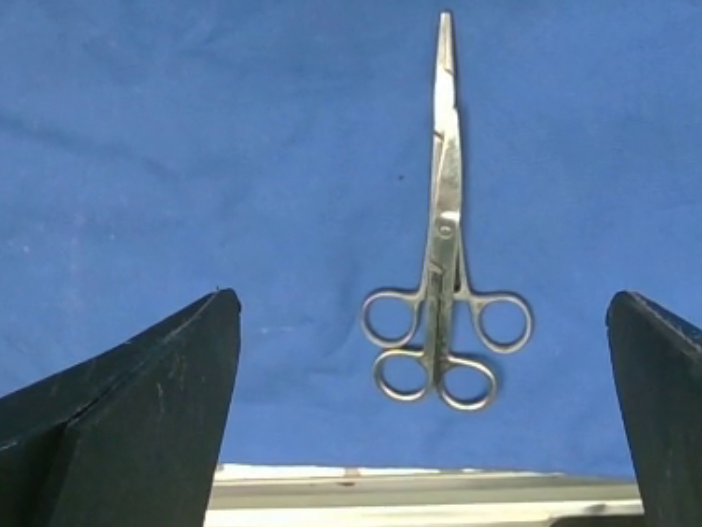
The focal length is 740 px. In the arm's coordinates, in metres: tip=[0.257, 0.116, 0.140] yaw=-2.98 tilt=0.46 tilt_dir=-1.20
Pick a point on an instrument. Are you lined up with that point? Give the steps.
Instrument: pixel (445, 284)
Where the gripper would land: (461, 125)
Error right in the image ≈ -0.005 m
Error up in the image ≈ -0.068 m
Image right, in the arm's axes = (cos(yaw), sin(yaw)) = (cos(-2.98), sin(-2.98)) = (-0.987, -0.161)
Image up, in the arm's axes = (-sin(yaw), cos(yaw)) = (0.161, -0.987)
Move = error right × image right + error up × image up = -0.005 × (-0.987, -0.161) + (-0.068) × (0.161, -0.987) = (-0.006, 0.068) m
New position = tip + move = (0.257, 0.116) + (-0.006, 0.068) = (0.251, 0.184) m
Distance to move = √((-0.006)² + 0.068²) = 0.068 m
Lined up (within 0.02 m)? 0.068 ≥ 0.02, so no
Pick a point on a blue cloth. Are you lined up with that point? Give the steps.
Blue cloth: pixel (129, 2)
Where the gripper would land: (461, 125)
Error right in the image ≈ -0.113 m
Error up in the image ≈ 0.042 m
Image right, in the arm's axes = (cos(yaw), sin(yaw)) = (cos(-2.98), sin(-2.98)) = (-0.987, -0.161)
Image up, in the arm's axes = (-sin(yaw), cos(yaw)) = (0.161, -0.987)
Move = error right × image right + error up × image up = -0.113 × (-0.987, -0.161) + 0.042 × (0.161, -0.987) = (0.118, -0.023) m
New position = tip + move = (0.257, 0.116) + (0.118, -0.023) = (0.375, 0.093) m
Distance to move = √(0.118² + (-0.023)²) = 0.120 m
Lined up (within 0.02 m)? 0.120 ≥ 0.02, so no
